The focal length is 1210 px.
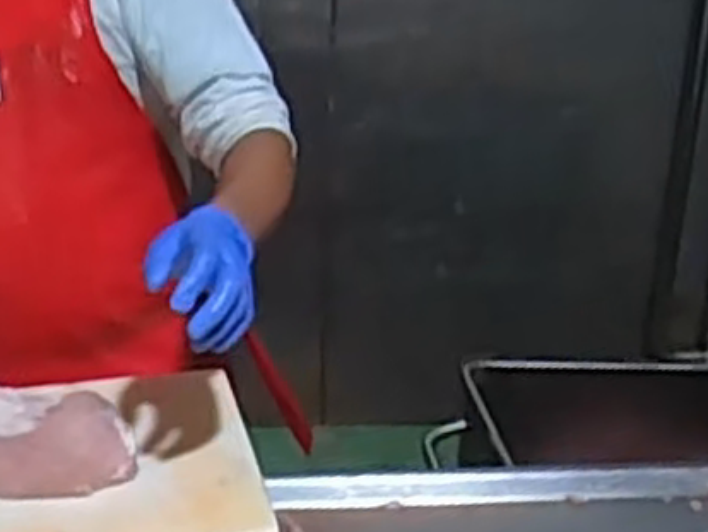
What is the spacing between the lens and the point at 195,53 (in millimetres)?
1394

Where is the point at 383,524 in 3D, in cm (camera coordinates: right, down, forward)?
(3.5, 30.1, 139.4)

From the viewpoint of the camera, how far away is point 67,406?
1.112 meters

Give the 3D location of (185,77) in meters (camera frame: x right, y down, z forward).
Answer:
(-0.189, -0.211, 1.385)

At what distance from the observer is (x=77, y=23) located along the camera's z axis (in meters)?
1.382

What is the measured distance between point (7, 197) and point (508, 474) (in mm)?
671

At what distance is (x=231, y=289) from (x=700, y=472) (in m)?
0.730

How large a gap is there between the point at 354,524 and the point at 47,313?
0.429 metres

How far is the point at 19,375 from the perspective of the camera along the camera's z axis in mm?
1431

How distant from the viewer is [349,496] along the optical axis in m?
1.422

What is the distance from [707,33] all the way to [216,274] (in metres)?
1.994

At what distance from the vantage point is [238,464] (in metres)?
1.138

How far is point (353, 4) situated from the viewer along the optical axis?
2636 mm

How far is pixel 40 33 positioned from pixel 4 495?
0.558 metres

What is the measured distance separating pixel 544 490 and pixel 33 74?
760 mm

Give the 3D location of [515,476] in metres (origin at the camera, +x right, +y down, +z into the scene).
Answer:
(0.197, 0.257, 1.457)

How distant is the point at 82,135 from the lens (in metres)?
1.373

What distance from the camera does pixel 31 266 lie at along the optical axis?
1.381m
